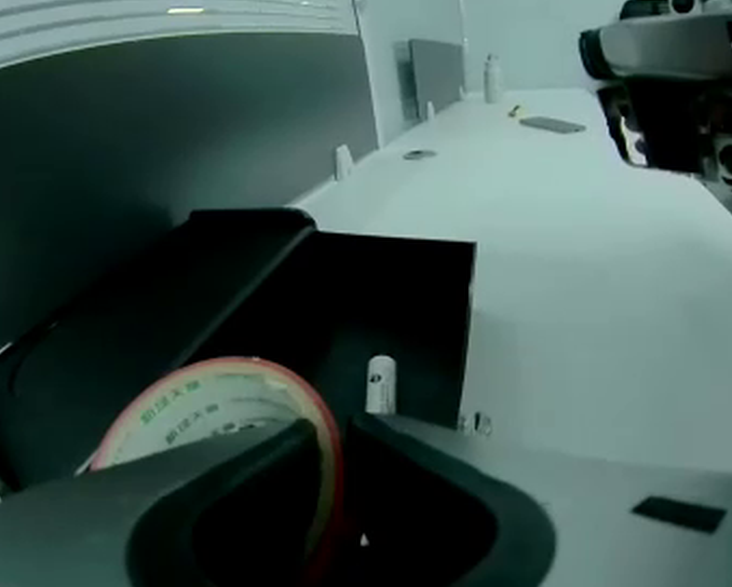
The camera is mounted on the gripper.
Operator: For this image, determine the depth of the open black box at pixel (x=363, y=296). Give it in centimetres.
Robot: 25.8 cm
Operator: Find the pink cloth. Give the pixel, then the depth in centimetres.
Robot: not found
